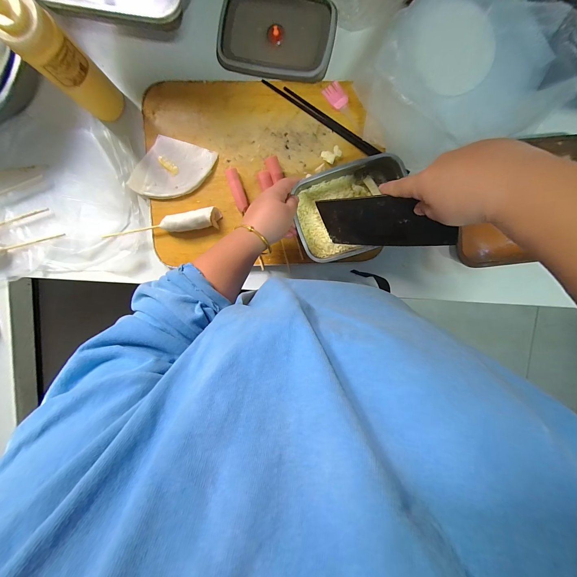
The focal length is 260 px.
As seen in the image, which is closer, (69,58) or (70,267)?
(69,58)

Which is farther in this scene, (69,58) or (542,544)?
(69,58)

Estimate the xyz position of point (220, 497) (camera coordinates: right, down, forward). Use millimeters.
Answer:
(-33, 102, 128)

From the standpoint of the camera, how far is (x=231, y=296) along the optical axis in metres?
0.32

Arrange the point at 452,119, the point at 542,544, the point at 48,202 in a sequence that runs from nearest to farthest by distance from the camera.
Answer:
the point at 542,544, the point at 452,119, the point at 48,202

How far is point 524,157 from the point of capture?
7.67 inches

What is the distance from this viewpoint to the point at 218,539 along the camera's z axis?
115 mm

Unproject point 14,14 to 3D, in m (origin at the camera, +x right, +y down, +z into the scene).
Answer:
(-0.277, -0.277, 0.264)

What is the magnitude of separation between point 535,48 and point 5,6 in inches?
26.18

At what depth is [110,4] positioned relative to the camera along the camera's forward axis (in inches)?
14.12

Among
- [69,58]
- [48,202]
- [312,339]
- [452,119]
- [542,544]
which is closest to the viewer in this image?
[542,544]

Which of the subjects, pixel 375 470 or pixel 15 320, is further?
pixel 15 320

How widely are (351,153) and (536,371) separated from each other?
1.484 ft

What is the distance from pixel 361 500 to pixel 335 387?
0.06 metres

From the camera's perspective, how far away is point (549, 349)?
0.39 meters

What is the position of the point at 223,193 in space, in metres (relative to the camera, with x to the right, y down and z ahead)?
(-0.108, -0.156, 0.432)

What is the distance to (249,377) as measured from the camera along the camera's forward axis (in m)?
0.17

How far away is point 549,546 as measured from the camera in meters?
0.11

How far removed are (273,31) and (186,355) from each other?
1.646 ft

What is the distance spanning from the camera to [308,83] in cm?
42.5

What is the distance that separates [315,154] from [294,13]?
0.714 ft

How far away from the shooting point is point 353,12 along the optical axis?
1.349ft

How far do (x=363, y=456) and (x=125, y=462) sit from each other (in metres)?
0.12
